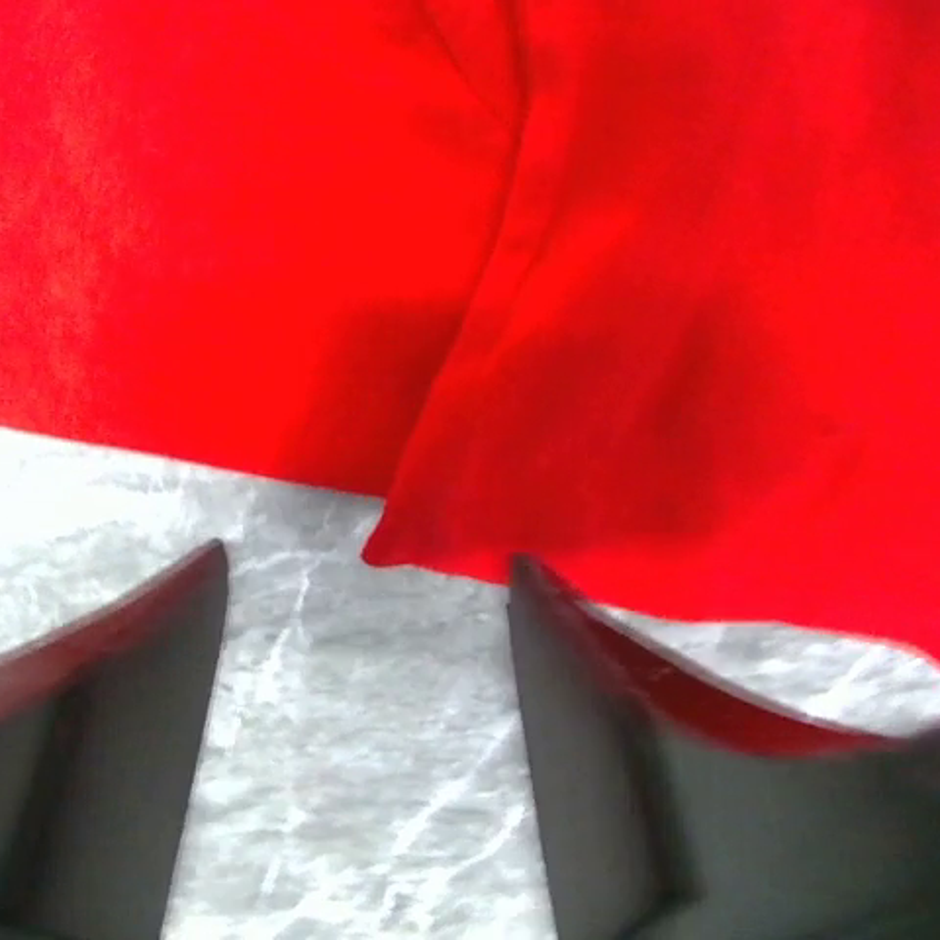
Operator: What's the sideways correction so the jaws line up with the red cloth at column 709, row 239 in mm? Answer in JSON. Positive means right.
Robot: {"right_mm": 63}
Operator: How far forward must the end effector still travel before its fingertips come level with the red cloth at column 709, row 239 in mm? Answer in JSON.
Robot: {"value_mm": 43}
